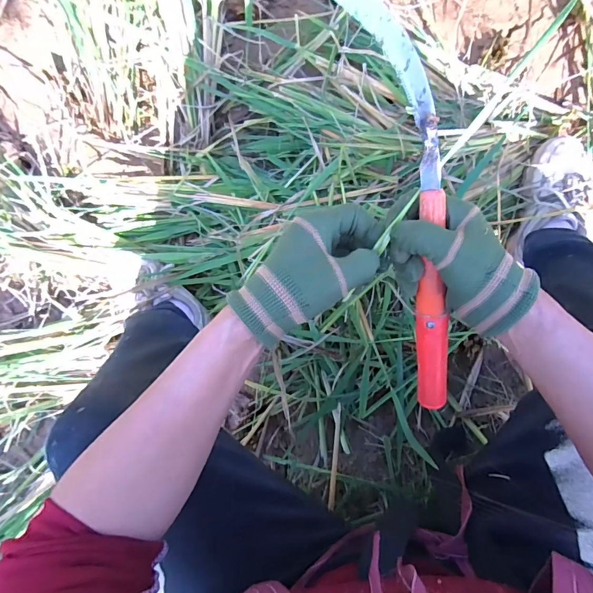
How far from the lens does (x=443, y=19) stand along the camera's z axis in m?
0.707

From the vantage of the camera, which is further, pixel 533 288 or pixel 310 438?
pixel 310 438

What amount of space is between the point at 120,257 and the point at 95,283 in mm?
87

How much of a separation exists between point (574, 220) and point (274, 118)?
1.633 ft

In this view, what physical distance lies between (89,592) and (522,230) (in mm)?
646

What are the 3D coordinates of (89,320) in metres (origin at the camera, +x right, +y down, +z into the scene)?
(-0.358, 0.044, 0.721)

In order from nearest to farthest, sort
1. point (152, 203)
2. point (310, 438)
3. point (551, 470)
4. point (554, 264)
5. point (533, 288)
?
point (533, 288)
point (551, 470)
point (554, 264)
point (310, 438)
point (152, 203)

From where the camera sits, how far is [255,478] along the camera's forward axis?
390mm

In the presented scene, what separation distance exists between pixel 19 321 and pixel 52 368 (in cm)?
13.1

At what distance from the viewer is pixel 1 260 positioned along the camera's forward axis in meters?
0.740

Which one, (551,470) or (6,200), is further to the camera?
(6,200)

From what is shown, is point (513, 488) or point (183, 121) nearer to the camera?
point (513, 488)

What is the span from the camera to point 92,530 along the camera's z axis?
0.820 feet

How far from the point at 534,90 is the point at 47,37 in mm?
917

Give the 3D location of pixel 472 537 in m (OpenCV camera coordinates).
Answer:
(0.170, 0.232, 0.354)

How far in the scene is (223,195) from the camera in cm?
66.0

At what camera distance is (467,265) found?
0.245 m

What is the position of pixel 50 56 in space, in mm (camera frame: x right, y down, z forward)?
(-454, -449, 792)

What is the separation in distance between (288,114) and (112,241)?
38.1 centimetres

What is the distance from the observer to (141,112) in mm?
782

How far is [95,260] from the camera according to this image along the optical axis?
2.345 feet

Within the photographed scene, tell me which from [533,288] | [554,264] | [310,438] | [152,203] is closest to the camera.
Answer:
[533,288]

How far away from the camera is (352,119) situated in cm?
64.6
